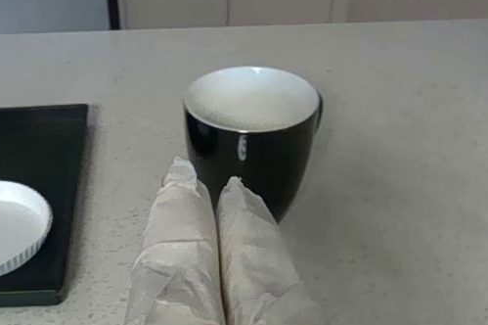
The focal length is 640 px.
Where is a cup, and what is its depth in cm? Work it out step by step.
Position in the image: (249, 105)
Edges: (185, 120), (310, 152)
Span in the image = sqrt((310 - 185)^2 + (152 - 120)^2) = 129 px
Real span ≈ 8.2 cm
Depth = focal length * real span / span in the image = 640 * 8.2 / 129 = 40.7 cm
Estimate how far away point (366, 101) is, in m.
0.584
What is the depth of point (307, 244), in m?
0.446
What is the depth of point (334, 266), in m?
0.428
